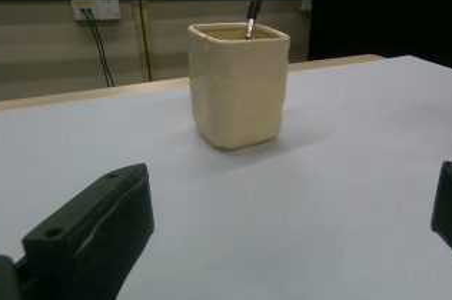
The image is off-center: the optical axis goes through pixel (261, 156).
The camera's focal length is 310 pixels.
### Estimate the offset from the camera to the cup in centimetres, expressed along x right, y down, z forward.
[-1.9, -6.3, 27.7]

